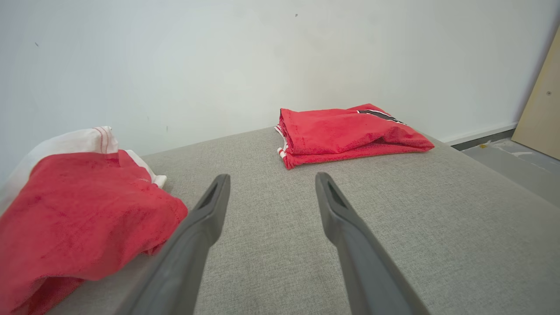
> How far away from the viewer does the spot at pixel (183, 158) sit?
14.5 in
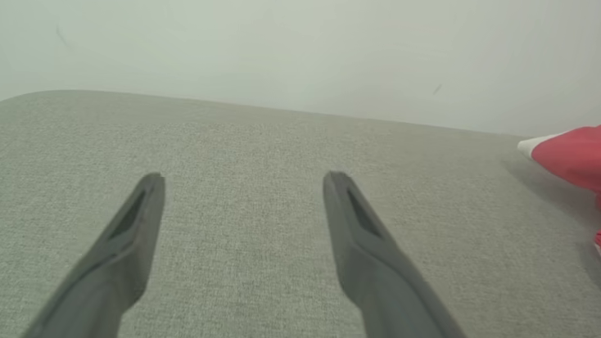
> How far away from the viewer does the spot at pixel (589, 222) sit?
13.5 in
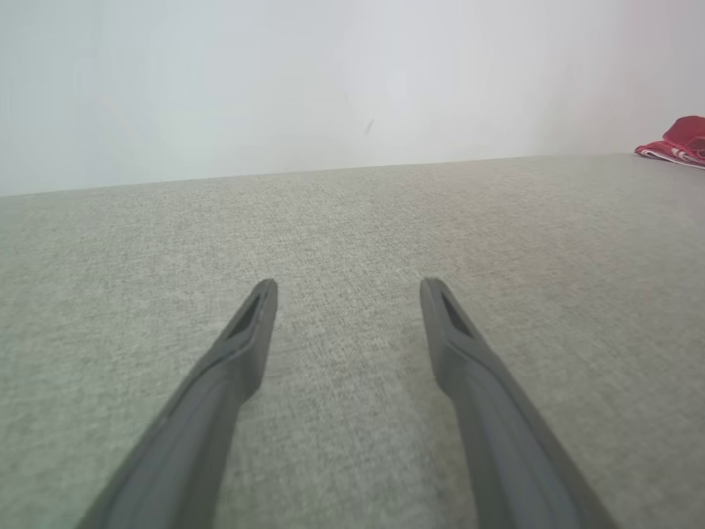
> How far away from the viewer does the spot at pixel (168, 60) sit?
13.6 in
